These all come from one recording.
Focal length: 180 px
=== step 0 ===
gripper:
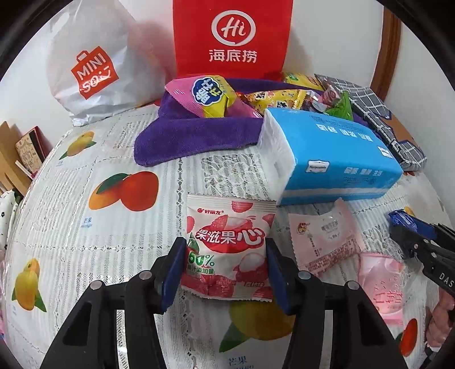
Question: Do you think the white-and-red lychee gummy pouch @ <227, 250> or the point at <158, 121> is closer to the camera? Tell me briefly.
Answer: The white-and-red lychee gummy pouch @ <227, 250> is closer.

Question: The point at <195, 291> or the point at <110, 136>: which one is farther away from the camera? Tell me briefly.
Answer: The point at <110, 136>, by depth.

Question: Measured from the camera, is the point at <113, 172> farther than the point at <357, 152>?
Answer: Yes.

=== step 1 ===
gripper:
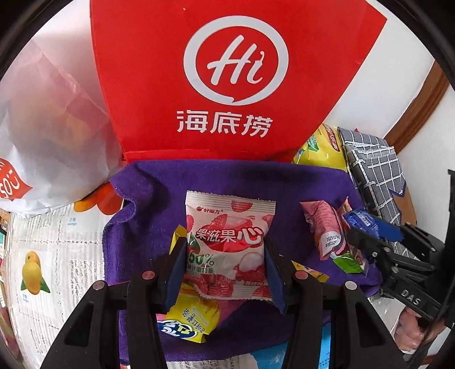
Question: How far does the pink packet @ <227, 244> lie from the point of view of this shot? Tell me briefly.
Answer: It's about 10.5 centimetres away.

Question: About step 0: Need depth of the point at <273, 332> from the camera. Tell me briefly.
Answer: The depth is 8.3 centimetres.

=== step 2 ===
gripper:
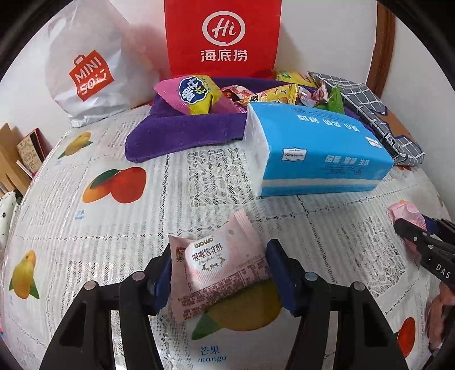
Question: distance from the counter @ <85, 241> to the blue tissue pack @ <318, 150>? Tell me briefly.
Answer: Roughly 21.1 centimetres.

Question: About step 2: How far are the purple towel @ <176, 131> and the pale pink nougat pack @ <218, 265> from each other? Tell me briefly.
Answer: They're about 14.9 centimetres apart.

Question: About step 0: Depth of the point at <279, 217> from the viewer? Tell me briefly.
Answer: It's about 14.3 centimetres away.

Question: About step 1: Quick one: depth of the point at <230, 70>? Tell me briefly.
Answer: It's 11.1 centimetres away.

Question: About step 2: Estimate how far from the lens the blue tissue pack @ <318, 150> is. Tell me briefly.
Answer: It's roughly 11.3 centimetres from the lens.

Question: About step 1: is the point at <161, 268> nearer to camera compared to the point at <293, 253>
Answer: Yes.

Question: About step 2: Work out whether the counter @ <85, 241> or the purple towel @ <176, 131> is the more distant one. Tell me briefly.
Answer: The purple towel is the farther one.

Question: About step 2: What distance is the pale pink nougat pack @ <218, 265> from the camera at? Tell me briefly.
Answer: It's 9.6 centimetres away.

